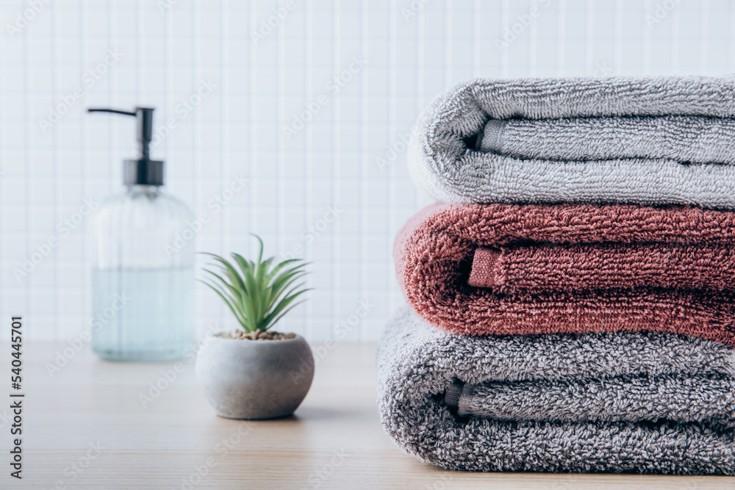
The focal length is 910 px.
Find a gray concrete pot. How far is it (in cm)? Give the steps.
Pixel: (255, 376)
Endpoints: (196, 376), (312, 376)
Span in pixels = 312 - 196 = 116 px
Actual span ≈ 7.0 cm
Distance from the camera = focal length * actual span / span in pixels = 910 * 7.0 / 116 = 54.9 cm
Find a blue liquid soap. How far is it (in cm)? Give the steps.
Pixel: (143, 261)
Endpoints: (143, 107), (143, 361)
Span in pixels = 361 - 107 = 254 px
Actual span ≈ 20.5 cm
Distance from the camera = focal length * actual span / span in pixels = 910 * 20.5 / 254 = 73.4 cm
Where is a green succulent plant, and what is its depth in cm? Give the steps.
Pixel: (257, 287)
Endpoints: (202, 280), (307, 290)
Span in pixels = sqrt((307 - 202)^2 + (290 - 280)^2) = 105 px
Actual span ≈ 6.6 cm
Distance from the camera = focal length * actual span / span in pixels = 910 * 6.6 / 105 = 57.2 cm
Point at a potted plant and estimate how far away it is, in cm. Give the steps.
Pixel: (255, 347)
Endpoints: (252, 419), (258, 236)
Span in pixels = sqrt((258 - 252)^2 + (419 - 236)^2) = 183 px
Actual span ≈ 11.2 cm
Distance from the camera = focal length * actual span / span in pixels = 910 * 11.2 / 183 = 55.7 cm
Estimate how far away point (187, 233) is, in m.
0.75
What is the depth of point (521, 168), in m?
0.47
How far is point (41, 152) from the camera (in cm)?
77.7
